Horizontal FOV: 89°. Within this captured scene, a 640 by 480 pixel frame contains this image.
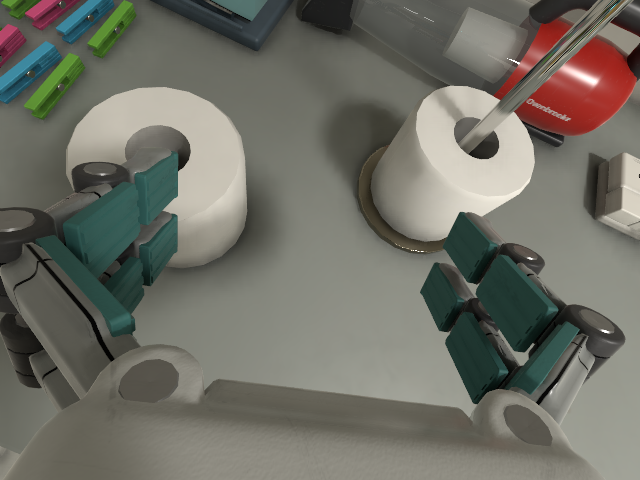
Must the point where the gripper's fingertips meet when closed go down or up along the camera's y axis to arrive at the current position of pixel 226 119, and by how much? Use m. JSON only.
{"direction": "up", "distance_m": 0.081}

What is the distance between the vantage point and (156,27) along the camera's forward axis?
36.8 centimetres

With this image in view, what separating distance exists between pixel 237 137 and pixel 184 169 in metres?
0.043

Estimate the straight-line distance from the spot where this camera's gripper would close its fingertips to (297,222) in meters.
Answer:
0.177

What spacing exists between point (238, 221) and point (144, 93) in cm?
11.1

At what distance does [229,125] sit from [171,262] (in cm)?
12.1

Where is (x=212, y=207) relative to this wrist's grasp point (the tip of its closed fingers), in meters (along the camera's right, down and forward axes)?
(-0.067, -0.017, 0.060)

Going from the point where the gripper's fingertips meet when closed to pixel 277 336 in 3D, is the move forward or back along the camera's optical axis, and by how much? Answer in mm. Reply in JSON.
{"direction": "forward", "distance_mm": 136}

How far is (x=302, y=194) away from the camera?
335 mm

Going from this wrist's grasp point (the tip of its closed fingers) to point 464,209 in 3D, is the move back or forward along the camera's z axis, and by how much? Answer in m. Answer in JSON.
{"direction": "forward", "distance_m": 0.111}

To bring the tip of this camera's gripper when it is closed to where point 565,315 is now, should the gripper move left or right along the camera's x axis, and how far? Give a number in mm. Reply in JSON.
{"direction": "right", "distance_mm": 71}

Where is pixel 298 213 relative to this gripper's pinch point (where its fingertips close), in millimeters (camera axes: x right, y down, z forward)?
(-19, -22, 178)

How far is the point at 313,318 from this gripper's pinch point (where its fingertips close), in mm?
166

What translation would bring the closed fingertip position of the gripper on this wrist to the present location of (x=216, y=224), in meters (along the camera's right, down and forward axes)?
(-0.071, -0.007, 0.081)

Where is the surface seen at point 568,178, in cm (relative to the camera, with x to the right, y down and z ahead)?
(31.5, -7.8, 41.4)

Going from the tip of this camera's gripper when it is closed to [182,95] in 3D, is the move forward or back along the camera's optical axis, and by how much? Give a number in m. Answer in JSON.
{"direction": "forward", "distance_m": 0.081}

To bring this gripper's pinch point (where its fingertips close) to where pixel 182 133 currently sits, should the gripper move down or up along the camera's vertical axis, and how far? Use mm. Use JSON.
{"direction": "up", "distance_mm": 68}

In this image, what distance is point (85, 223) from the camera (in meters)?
0.078

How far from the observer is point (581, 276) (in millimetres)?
369

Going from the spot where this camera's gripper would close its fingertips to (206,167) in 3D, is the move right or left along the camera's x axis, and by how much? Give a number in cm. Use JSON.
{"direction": "left", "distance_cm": 7.3}
